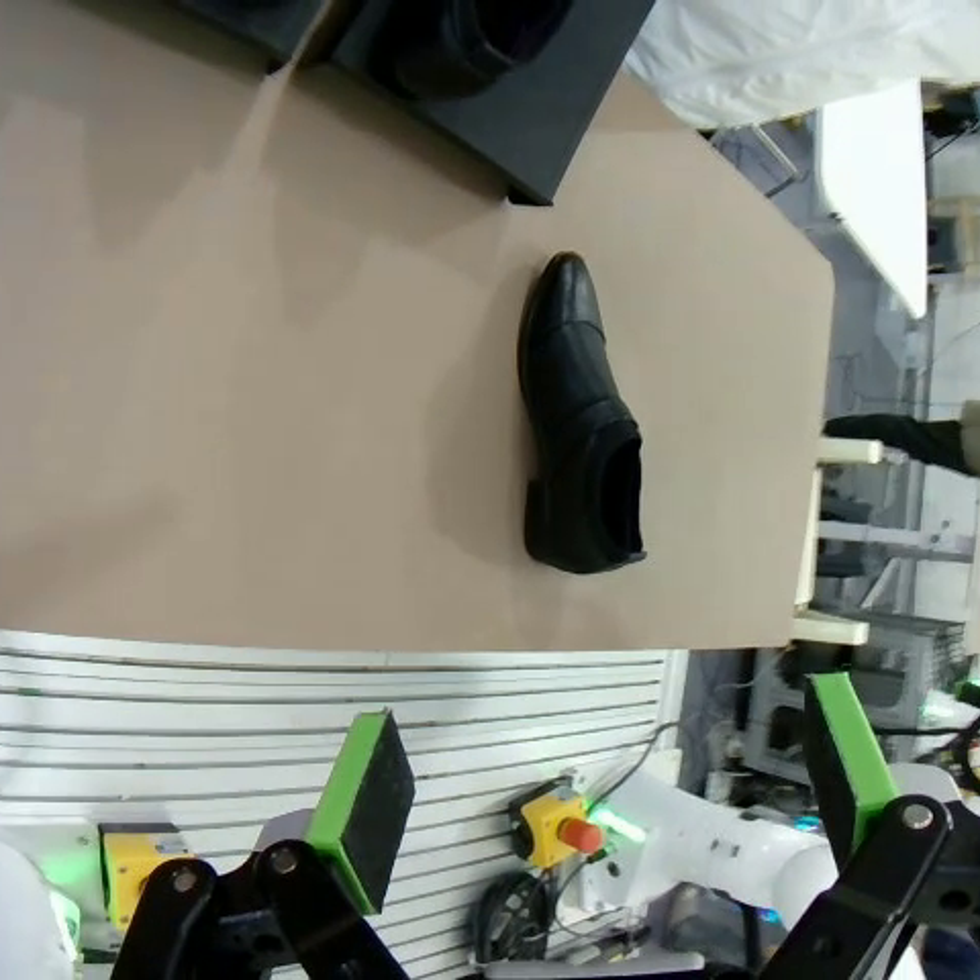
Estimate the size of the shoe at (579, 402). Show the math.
Physical size ≈ 26.8 cm
Edges: (574, 255), (585, 571)
Apparent size = √((585 − 574)² + (571 − 255)²) = 316 px
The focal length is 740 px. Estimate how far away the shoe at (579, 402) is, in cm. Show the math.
Distance from the camera = focal length × physical size ÷ apparent size = 740 × 26.8 ÷ 316 = 62.8 cm
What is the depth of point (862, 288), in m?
3.337
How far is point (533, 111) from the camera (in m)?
0.505
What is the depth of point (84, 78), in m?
0.320
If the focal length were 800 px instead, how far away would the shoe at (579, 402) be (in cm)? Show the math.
Distance from the camera = focal length × physical size ÷ apparent size = 800 × 26.8 ÷ 316 = 67.8 cm
